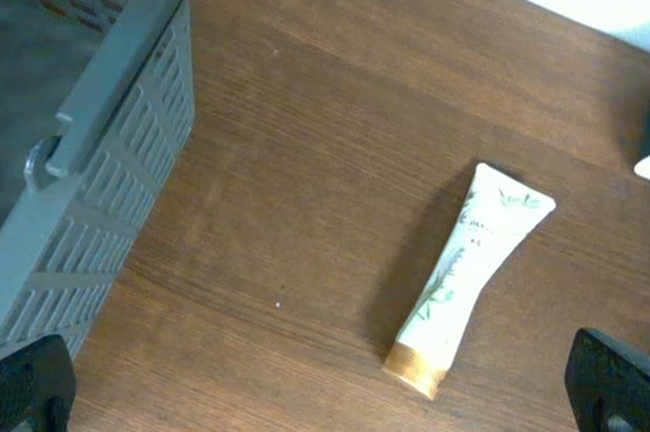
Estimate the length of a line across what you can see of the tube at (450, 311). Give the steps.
Actual size ≈ 21.0 cm
Endpoints: (411, 387), (518, 182)
Size in the image = √((518 - 411)² + (387 - 182)²) = 231 px
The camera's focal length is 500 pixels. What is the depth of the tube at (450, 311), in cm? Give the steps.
Depth = focal length × actual size / size in the image = 500 × 21.0 / 231 = 45.5 cm
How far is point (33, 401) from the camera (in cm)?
8.4
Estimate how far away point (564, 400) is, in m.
0.450
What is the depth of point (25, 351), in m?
0.085
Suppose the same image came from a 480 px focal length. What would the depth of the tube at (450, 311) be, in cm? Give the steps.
Depth = focal length × actual size / size in the image = 480 × 21.0 / 231 = 43.6 cm
